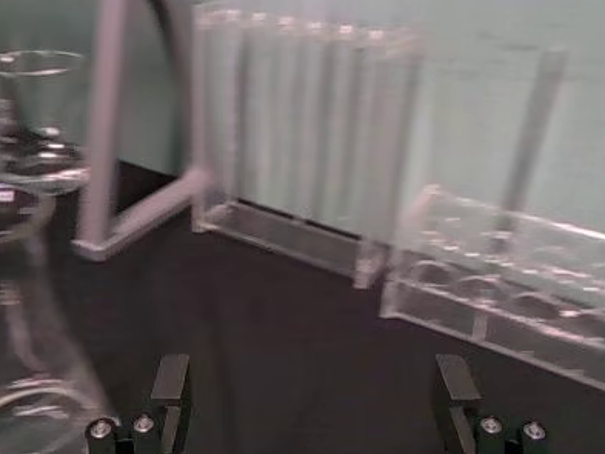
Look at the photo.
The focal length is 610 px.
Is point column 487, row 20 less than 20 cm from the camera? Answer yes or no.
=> No.
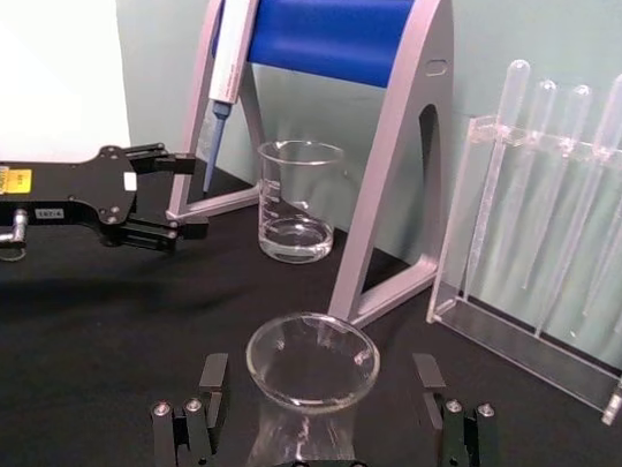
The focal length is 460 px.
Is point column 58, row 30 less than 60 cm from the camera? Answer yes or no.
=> No.
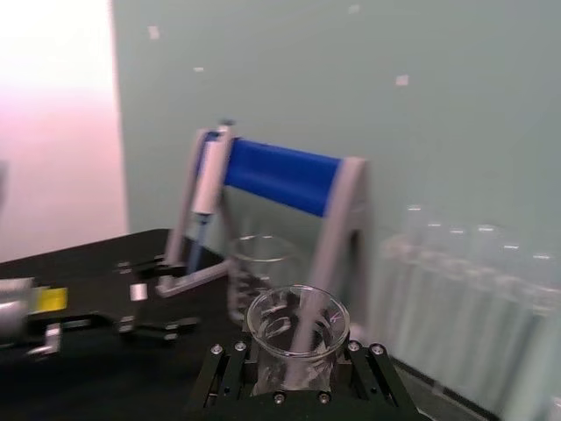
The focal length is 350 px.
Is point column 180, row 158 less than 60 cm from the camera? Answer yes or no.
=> No.
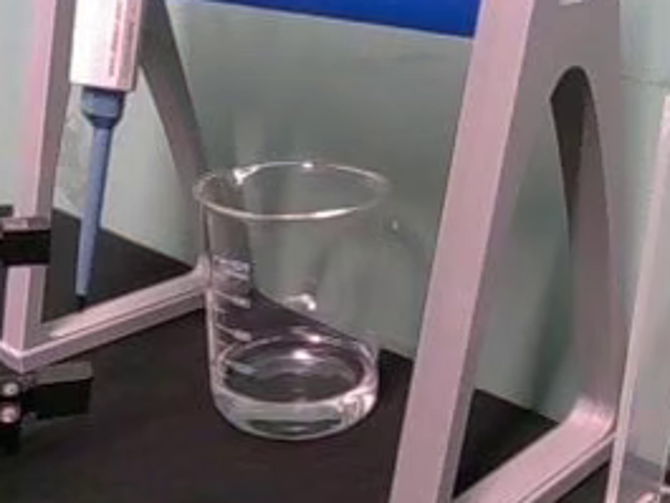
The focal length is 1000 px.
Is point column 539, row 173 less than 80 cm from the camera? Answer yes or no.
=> Yes.
